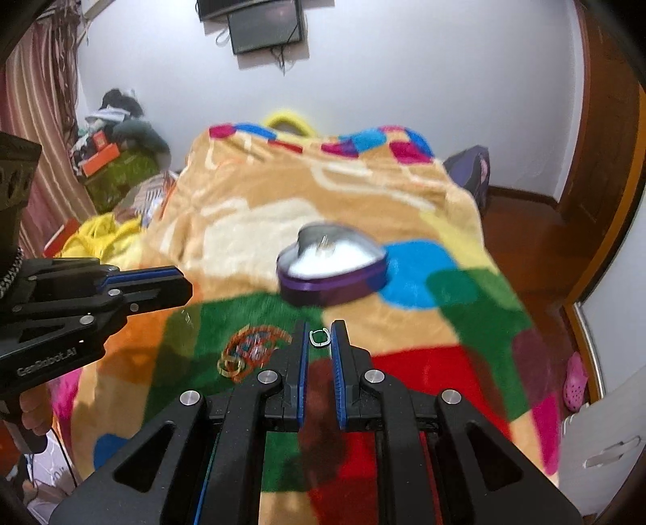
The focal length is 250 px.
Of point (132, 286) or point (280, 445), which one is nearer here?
point (132, 286)

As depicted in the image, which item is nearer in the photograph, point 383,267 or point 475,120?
point 383,267

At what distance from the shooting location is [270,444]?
13.1cm

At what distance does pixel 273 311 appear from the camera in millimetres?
223

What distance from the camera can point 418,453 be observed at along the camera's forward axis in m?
0.04

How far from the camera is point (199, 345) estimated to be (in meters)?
0.20

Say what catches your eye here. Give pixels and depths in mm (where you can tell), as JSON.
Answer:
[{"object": "dark bag", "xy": [472, 170], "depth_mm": 1070}, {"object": "purple heart-shaped tin", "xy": [333, 265]}, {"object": "curtain", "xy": [36, 121]}]

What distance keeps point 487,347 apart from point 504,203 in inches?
67.55

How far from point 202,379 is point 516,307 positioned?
0.31 metres

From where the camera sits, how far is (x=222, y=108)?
1.25 m

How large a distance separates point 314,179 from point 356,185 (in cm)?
6.7

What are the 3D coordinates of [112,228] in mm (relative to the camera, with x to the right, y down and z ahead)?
(-652, -125, 603)

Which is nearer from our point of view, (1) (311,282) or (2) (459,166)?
(1) (311,282)

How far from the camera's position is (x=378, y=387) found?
0.235 ft

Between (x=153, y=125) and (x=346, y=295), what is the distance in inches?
76.67

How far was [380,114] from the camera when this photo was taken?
3.921ft

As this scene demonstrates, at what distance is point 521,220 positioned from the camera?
1.18m

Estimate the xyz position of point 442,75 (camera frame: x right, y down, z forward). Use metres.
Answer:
(0.706, -1.059, 0.935)
